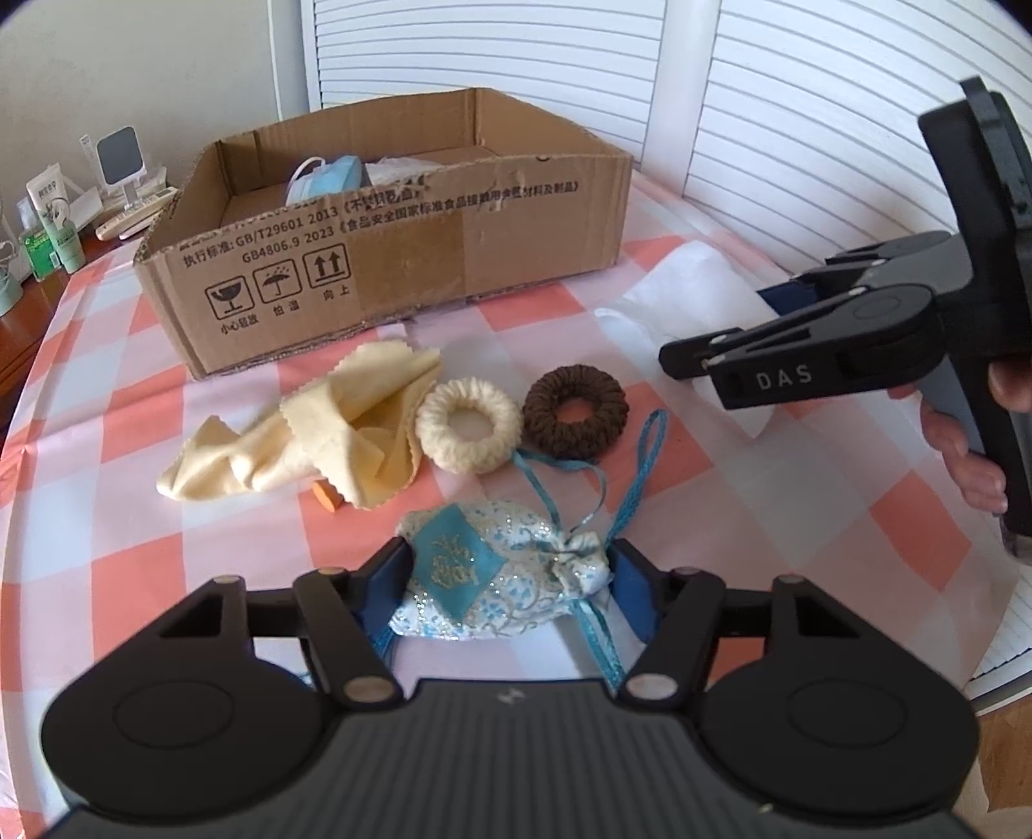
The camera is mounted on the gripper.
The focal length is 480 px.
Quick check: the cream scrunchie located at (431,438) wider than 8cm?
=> no
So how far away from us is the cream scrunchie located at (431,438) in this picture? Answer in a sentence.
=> It's about 17.7cm away.
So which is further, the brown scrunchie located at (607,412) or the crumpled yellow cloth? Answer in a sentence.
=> The brown scrunchie is the more distant one.
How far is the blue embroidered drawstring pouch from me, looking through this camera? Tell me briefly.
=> Roughly 13.3cm.
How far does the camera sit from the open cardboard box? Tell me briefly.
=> Around 21.4cm.
